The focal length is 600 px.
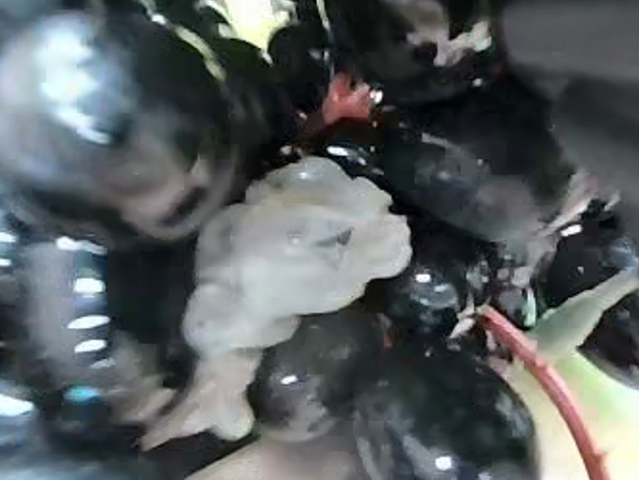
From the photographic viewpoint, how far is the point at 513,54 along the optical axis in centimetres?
7.1

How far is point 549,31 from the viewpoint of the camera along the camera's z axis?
6.5cm

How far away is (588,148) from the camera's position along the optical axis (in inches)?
2.70

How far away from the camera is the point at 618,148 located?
0.065 m

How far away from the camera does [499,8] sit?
8.7 cm

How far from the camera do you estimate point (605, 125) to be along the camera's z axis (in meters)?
0.066
